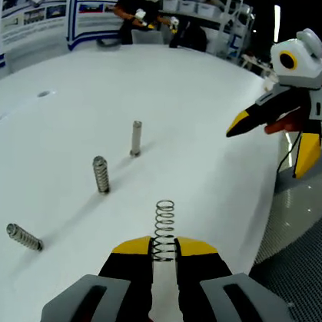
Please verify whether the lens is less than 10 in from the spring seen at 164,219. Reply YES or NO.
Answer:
YES.
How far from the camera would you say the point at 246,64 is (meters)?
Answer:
4.215 m.
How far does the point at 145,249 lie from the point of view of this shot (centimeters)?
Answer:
8.6 cm.
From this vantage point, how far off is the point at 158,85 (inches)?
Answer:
18.4 in.
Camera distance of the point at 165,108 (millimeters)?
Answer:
369 mm.
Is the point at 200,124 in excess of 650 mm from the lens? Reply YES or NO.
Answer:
NO.
